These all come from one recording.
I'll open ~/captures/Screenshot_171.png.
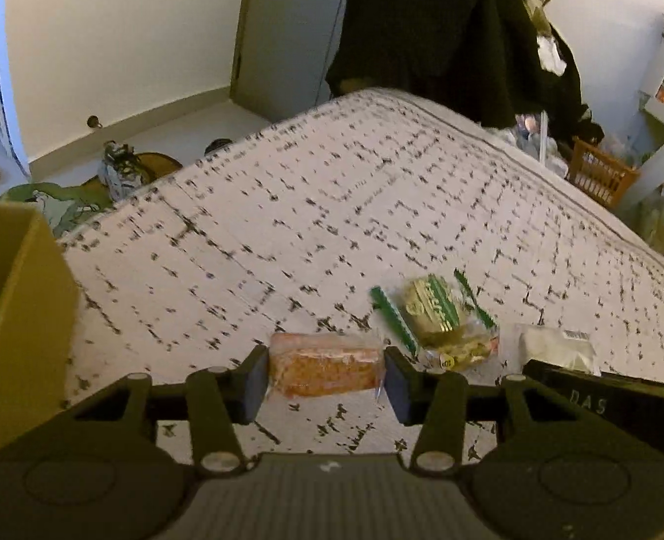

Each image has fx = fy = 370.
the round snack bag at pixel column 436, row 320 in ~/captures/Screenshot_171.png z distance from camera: 24.2 cm
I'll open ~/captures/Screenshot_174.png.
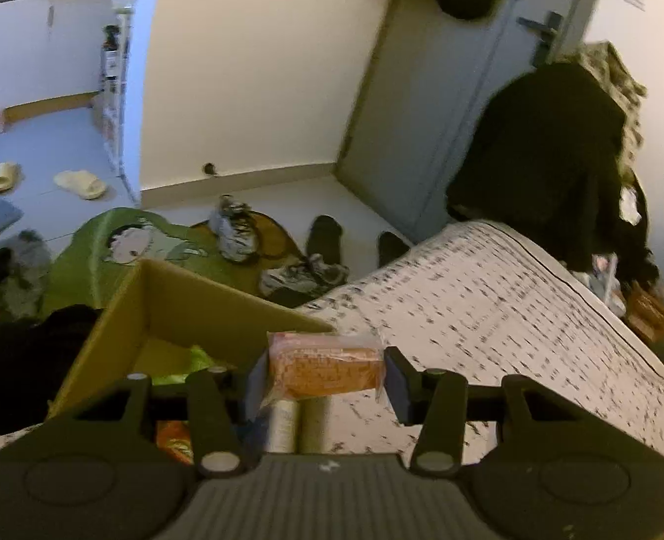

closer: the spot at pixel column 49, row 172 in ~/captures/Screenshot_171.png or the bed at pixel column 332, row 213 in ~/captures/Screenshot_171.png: the bed at pixel column 332, row 213 in ~/captures/Screenshot_171.png
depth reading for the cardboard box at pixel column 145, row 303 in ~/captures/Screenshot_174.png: 26.6 cm
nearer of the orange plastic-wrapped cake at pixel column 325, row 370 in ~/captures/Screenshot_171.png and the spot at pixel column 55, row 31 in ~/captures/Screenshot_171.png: the orange plastic-wrapped cake at pixel column 325, row 370 in ~/captures/Screenshot_171.png
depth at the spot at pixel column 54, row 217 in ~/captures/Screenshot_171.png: 79.1 cm
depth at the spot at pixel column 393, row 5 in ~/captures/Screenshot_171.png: 47.1 cm
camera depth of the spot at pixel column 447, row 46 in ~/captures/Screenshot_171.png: 45.4 cm
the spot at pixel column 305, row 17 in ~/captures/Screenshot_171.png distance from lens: 106.0 cm
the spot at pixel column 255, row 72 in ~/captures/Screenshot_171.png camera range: 130.7 cm
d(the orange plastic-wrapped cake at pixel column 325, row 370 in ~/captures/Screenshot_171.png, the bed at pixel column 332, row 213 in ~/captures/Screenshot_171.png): 20.7 cm
